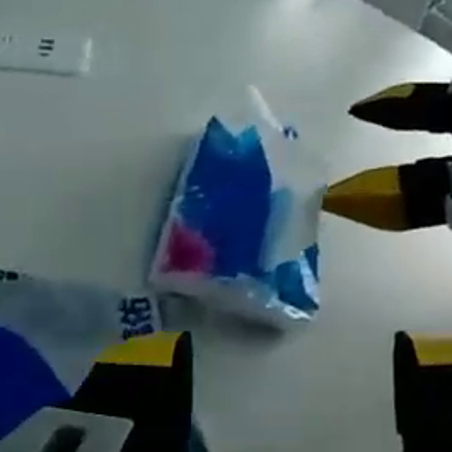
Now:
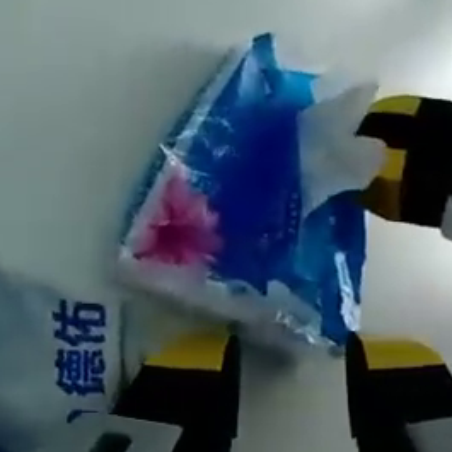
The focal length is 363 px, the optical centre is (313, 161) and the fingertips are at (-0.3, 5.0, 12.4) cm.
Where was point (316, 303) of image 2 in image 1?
[287, 285]
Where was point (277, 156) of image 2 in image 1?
[249, 189]
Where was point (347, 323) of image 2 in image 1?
[309, 295]
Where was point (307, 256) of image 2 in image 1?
[284, 253]
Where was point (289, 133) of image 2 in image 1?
[256, 172]
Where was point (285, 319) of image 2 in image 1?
[270, 300]
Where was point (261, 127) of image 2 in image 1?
[234, 176]
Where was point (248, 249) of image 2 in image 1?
[236, 250]
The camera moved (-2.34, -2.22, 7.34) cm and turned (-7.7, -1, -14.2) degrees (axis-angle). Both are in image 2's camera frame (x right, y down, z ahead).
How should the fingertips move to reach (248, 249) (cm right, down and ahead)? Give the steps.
In image 1: (236, 250)
Lens distortion: small
With the camera's turn undone = (236, 250) rotated by (7.7, 1, 14.2) degrees = (231, 180)
Disparity in y = 180 - 249 = -69 px
Pixels from centre = 180 - 161 = 19 px
Depth = (focal length * move down - pixels from centre * move ahead) / disparity = (363 * (-2.22) - 19 * 7.34) / (-69) = (-805.86 - 139.46) / (-69) = -945.32 / (-69) = 13.7 cm
Right of the camera = (x - centre x) * depth / focal length = (248 - 313) * 13.7 / 363 = -2.5 cm
Down from the camera = (y - centre y) * depth / focal length = (249 - 161) * 13.7 / 363 = 3.3 cm
From the fingertips = (right, down, depth) - fingertips = (-2.5, 3.3, 13.7) - (-0.3, 5.0, 12.4) = (-2.2, -1.7, 1.3) cm
Between the fingers? maybe
